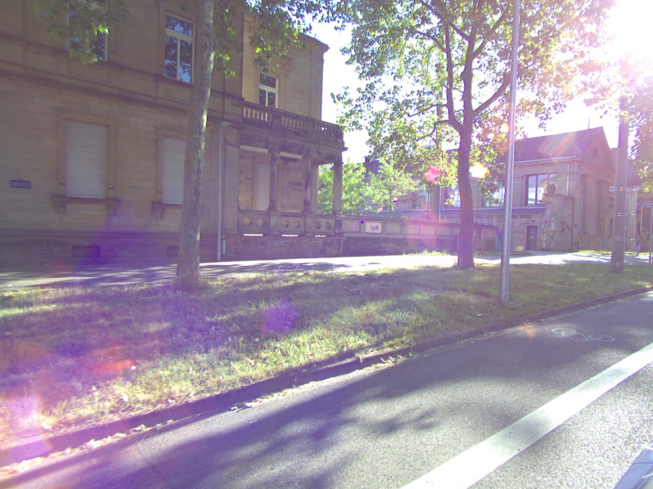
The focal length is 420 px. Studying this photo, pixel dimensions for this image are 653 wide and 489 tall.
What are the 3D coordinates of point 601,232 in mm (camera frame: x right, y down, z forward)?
(26410, -1101, 40225)

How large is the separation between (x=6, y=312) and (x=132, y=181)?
7541 millimetres

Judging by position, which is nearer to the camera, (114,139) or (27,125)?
(27,125)

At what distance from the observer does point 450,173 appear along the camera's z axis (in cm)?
1830

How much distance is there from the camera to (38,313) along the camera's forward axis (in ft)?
18.4

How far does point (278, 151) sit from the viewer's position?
1815 centimetres

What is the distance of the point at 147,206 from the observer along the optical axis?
1276 cm

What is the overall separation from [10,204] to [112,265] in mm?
2826

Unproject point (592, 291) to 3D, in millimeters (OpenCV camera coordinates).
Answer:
(6686, 1125, 10561)

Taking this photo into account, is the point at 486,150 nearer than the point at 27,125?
No

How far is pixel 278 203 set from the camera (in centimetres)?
1824

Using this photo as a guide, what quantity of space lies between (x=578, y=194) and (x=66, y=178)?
3790 cm

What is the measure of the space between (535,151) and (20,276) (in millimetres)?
41326

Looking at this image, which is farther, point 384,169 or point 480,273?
point 384,169

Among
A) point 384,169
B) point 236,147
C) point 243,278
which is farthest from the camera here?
point 384,169

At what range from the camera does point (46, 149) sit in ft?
36.2

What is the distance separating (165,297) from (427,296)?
497cm

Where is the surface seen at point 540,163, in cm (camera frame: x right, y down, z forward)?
(1955, -712, 3825)

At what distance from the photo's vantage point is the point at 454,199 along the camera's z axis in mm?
19951

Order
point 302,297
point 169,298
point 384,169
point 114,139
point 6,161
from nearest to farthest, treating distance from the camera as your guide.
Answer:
point 169,298
point 302,297
point 6,161
point 114,139
point 384,169

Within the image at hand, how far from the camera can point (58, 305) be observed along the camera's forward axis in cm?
610

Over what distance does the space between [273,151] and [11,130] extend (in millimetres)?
8068

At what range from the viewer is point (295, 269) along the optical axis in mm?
12140
